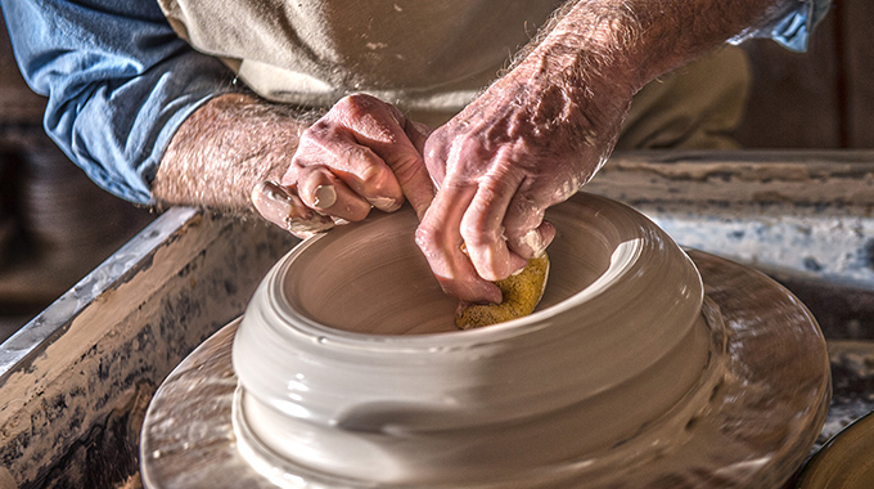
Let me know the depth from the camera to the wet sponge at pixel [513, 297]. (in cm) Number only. 73.9
